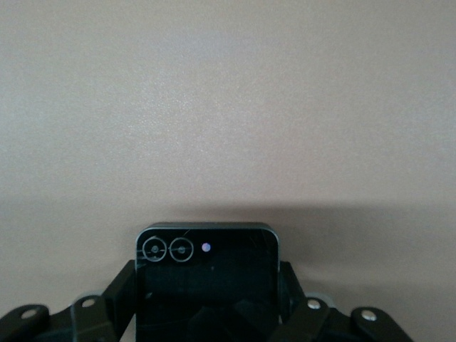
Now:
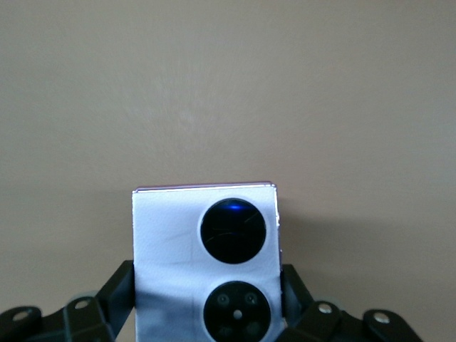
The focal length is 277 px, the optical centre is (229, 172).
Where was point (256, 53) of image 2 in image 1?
[171, 61]
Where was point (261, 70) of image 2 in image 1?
[179, 82]
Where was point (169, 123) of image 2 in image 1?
[66, 165]
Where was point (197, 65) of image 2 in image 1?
[95, 85]
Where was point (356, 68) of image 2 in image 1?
[309, 67]
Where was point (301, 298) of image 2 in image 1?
on the gripper
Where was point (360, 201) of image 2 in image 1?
[332, 251]
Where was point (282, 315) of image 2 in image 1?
moved
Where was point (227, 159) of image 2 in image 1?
[144, 207]
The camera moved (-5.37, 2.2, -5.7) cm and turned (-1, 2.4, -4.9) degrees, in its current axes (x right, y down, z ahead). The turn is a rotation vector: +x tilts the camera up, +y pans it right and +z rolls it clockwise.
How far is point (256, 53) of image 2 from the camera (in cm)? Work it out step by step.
Match in image 1: (171, 61)
Lens distortion: small
Without the rotation = (171, 61) rotated by (1, -2.4, 4.9) degrees = (168, 49)
Parallax in x = 168 − 256 = -88 px
Pixels from centre = 168 − 229 = -61 px
Depth = (focal length × move right − pixels from centre × move ahead) ÷ parallax = (277 × (-5.37) − (-61) × (-5.7)) ÷ (-88) = (-1487.49 − 347.7) ÷ (-88) = -1835.19 ÷ (-88) = 20.9 cm
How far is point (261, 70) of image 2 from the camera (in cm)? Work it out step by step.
Match in image 1: (179, 82)
Lens distortion: small
Without the rotation = (179, 82) rotated by (1, -2.4, 4.9) degrees = (175, 71)
Parallax in x = 175 − 261 = -86 px
Pixels from centre = 175 − 229 = -54 px
Depth = (focal length × move right − pixels from centre × move ahead) ÷ parallax = (277 × (-5.37) − (-54) × (-5.7)) ÷ (-86) = (-1487.49 − 307.8) ÷ (-86) = -1795.29 ÷ (-86) = 20.9 cm
